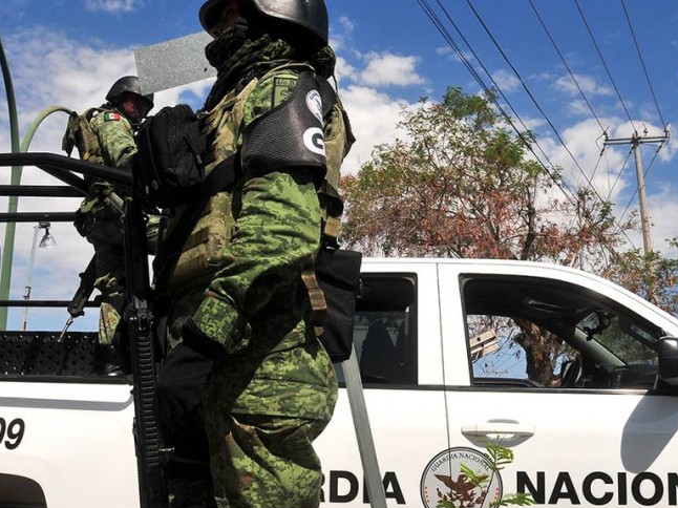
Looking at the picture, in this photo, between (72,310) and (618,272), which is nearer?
(72,310)

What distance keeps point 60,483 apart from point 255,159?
157cm

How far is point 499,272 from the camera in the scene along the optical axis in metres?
3.16

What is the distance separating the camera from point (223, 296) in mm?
1708

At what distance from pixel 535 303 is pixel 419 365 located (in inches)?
34.4

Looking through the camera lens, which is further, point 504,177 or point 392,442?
point 504,177

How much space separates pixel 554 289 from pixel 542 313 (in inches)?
17.9

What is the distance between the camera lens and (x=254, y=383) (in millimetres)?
1810

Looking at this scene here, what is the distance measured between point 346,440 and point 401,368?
0.35m

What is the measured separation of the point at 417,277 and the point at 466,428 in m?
0.61

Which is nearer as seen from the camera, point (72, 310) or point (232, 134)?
point (232, 134)

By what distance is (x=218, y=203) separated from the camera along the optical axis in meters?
1.96

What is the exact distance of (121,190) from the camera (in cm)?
238

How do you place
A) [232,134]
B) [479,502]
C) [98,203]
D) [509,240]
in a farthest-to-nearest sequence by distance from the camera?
[509,240] → [98,203] → [479,502] → [232,134]

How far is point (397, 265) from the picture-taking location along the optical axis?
314cm

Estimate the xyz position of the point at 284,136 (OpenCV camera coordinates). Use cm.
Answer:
(-12, -26, 186)

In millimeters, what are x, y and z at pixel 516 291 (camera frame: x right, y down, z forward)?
(761, 159, 3496)

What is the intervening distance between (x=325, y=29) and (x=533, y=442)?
1545 millimetres

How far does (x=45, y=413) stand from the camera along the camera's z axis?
289 centimetres

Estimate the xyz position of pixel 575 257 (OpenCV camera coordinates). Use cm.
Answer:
(416, 6, 1432)

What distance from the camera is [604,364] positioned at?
353cm

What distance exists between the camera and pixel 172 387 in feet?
6.01

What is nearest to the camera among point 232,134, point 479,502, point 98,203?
point 232,134
